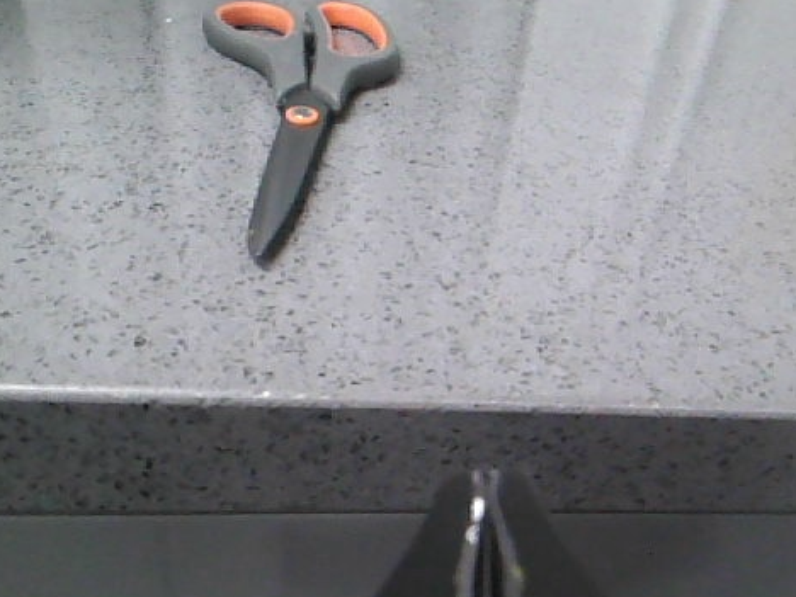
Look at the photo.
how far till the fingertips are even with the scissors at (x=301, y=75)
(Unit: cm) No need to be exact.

Something like 22 centimeters.

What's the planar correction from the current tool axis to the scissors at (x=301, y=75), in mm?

The gripper should go 66 millimeters left and 42 millimeters up.

